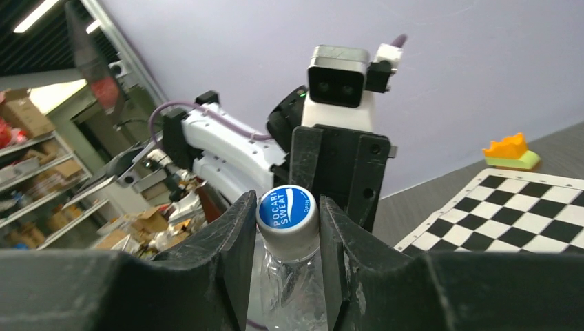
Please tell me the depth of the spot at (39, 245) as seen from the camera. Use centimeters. 311.2 centimeters
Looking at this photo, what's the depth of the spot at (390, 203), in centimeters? 68.1 centimeters
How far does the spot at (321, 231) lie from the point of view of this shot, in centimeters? 12.6 centimeters
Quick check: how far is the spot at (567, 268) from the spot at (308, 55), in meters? 0.698 meters
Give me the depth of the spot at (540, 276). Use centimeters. 3.3 centimeters
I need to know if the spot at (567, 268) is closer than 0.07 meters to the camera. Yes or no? yes
